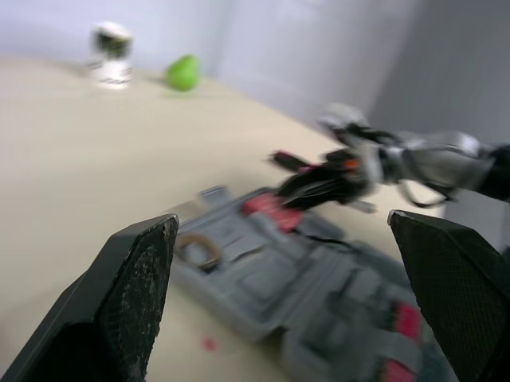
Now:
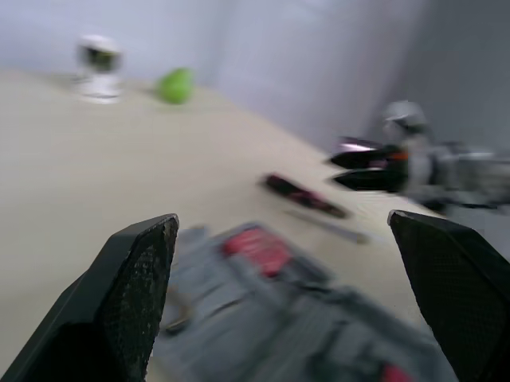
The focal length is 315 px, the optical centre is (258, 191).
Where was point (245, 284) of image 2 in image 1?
[265, 236]
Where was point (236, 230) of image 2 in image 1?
[252, 194]
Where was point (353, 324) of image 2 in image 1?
[366, 270]
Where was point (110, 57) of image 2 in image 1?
[121, 43]
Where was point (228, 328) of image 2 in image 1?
[254, 269]
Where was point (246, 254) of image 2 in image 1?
[264, 212]
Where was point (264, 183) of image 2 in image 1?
[272, 159]
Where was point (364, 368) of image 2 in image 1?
[378, 303]
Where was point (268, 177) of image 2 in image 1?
[274, 154]
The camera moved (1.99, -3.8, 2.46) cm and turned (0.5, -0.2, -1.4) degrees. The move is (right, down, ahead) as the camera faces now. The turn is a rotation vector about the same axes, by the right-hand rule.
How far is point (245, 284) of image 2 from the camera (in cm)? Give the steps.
Same point in image 1: (265, 236)
Lens distortion: small
Corrected for the turn = (265, 236) rotated by (-0.5, 0.2, 1.4) degrees = (265, 239)
Disparity in y = 239 - 284 = -45 px
Pixels from centre = 239 - 191 = 48 px
Depth = (focal length · move down - pixels from centre · move ahead) / disparity = (315 · (-3.8) - 48 · 2.46) / (-45) = (-1197 - 118.08) / (-45) = -1315.08 / (-45) = 29.2 cm
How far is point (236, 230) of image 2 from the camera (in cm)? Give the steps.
Same point in image 1: (252, 194)
Lens distortion: small
Corrected for the turn = (252, 194) rotated by (-0.5, 0.2, 1.4) degrees = (253, 197)
Disparity in y = 197 - 230 = -33 px
Pixels from centre = 197 - 191 = 6 px
Depth = (focal length · move down - pixels from centre · move ahead) / disparity = (315 · (-3.8) - 6 · 2.46) / (-33) = (-1197 - 14.76) / (-33) = -1211.76 / (-33) = 36.7 cm
